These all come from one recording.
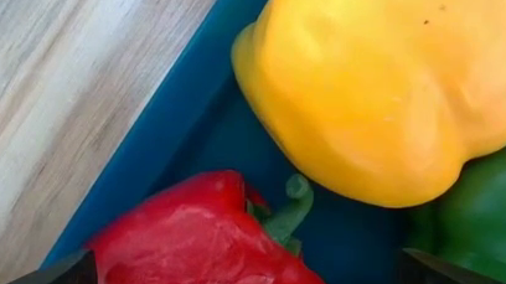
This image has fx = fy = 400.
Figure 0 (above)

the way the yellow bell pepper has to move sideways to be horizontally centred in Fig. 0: left.
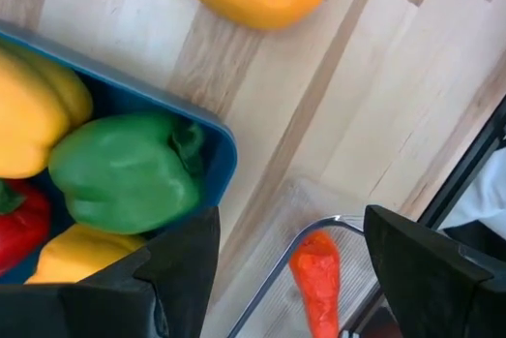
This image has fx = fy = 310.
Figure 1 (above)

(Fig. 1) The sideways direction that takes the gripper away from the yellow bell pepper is right.
